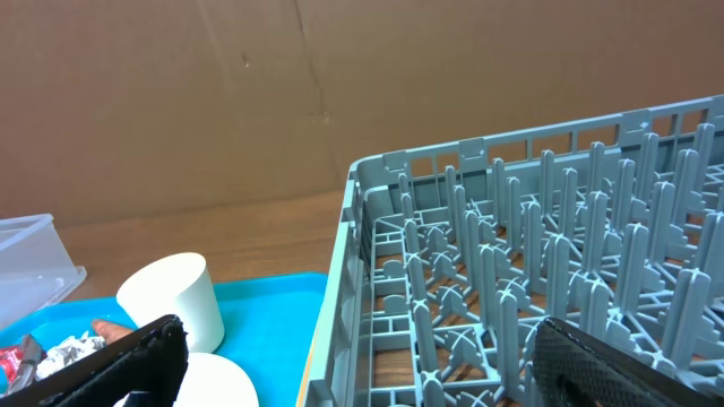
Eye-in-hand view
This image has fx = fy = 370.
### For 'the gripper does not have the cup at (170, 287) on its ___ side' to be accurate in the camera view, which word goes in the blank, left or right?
Right

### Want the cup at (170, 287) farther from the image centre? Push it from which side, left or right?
Right

